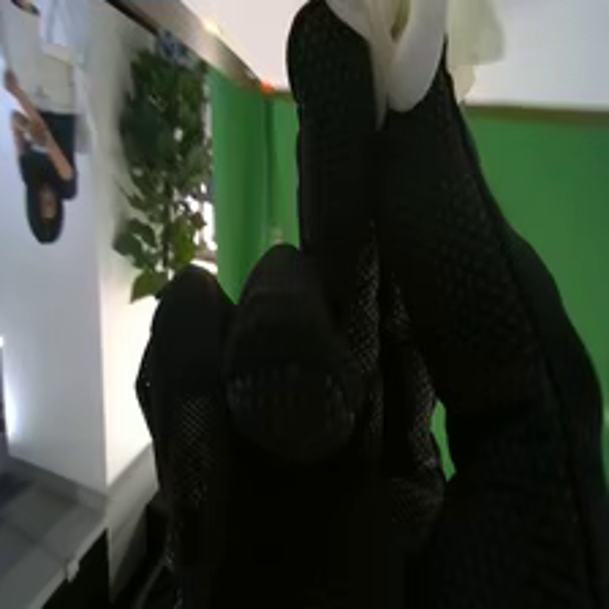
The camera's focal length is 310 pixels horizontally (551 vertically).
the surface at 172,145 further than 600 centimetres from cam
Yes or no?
No.
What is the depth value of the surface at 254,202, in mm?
Around 1379 millimetres.
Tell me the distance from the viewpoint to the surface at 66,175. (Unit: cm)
Around 228.1 centimetres.
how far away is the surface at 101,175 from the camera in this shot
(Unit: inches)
Around 101.3 inches.
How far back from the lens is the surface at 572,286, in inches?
Around 40.1 inches.
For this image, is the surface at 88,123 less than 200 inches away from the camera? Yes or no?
Yes.
